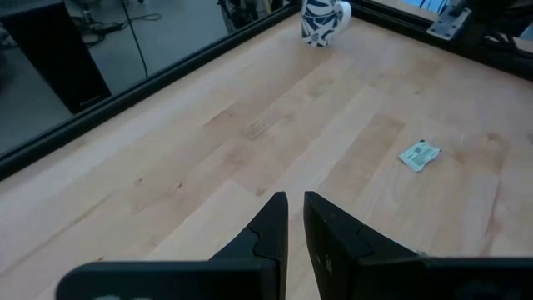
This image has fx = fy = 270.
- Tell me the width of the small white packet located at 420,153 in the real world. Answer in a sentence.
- I'd say 3.1 cm.
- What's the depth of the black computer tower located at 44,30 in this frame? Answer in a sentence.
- The black computer tower located at 44,30 sits about 122.5 cm away.
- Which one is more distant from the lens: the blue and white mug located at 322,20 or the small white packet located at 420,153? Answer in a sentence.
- The blue and white mug is deeper.
